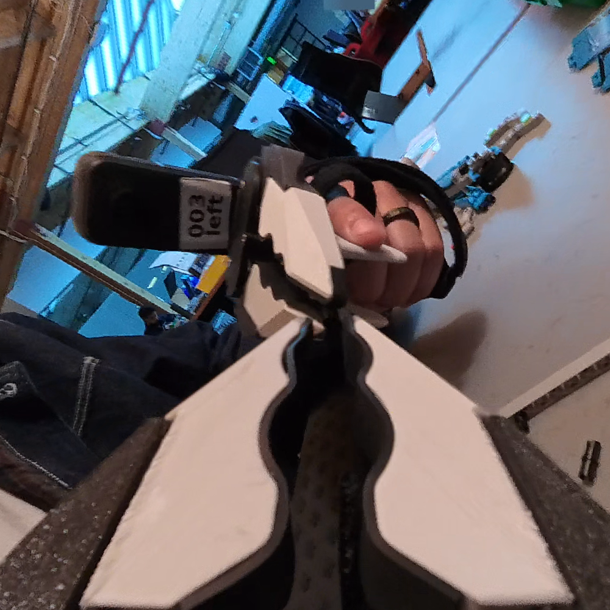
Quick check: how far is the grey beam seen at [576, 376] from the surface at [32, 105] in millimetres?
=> About 6209 mm
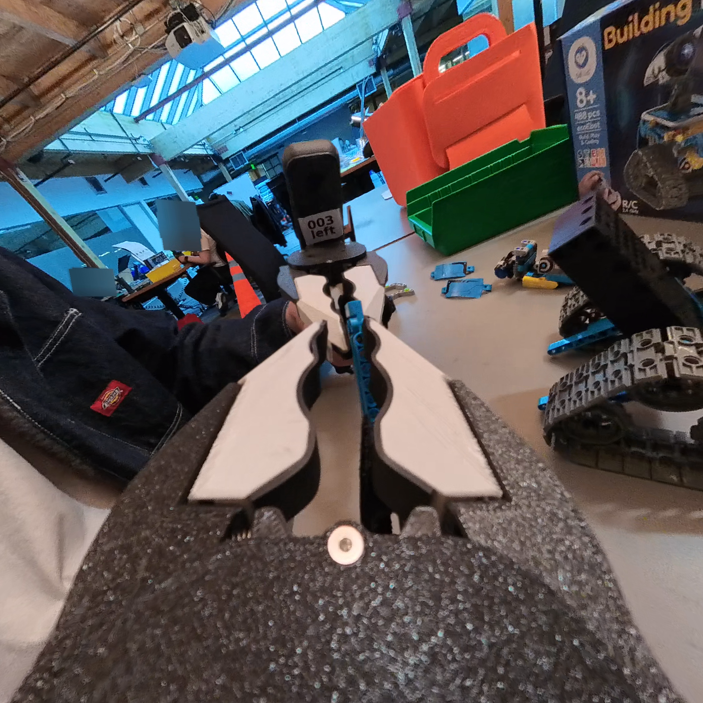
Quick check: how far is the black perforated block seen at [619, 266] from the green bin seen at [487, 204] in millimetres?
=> About 410 mm
